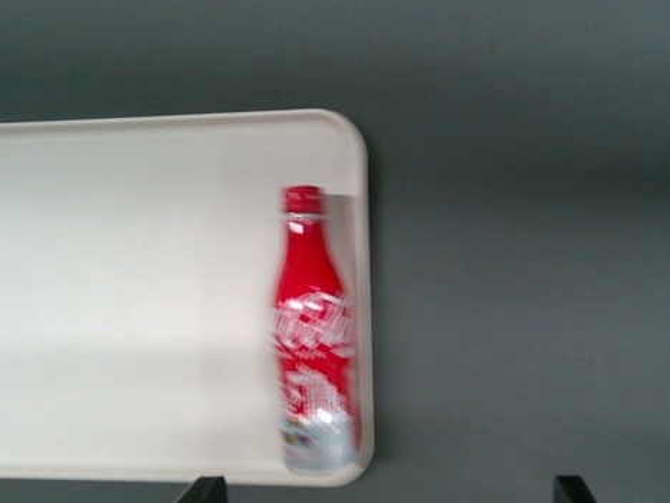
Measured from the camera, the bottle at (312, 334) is 14 inches away.
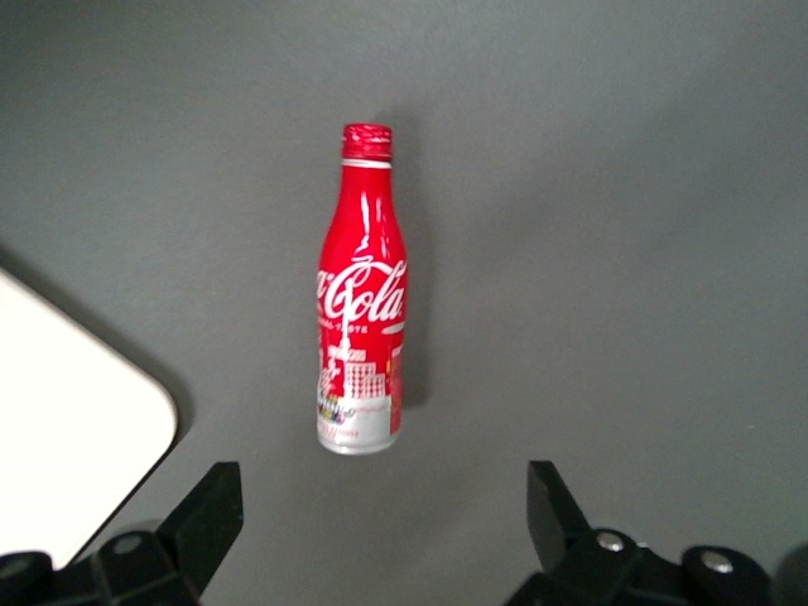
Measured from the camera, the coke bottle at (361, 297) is 10 inches away.
